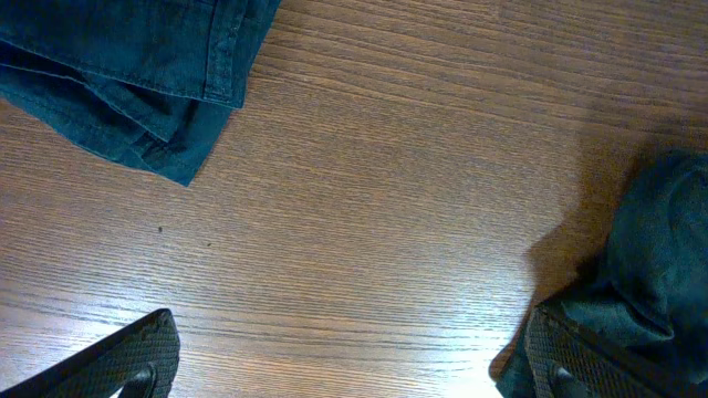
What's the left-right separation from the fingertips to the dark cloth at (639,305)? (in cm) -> 17.1 right
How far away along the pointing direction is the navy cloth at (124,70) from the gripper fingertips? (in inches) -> 3.9
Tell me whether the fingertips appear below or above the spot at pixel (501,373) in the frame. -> above
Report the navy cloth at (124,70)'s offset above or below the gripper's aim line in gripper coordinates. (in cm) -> 5.4 up
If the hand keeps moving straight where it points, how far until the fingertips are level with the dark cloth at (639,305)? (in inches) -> 3.6
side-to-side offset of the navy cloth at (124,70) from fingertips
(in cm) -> 10.3 left
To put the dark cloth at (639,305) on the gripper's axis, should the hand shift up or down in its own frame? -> down
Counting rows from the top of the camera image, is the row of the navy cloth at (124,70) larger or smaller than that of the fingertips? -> smaller
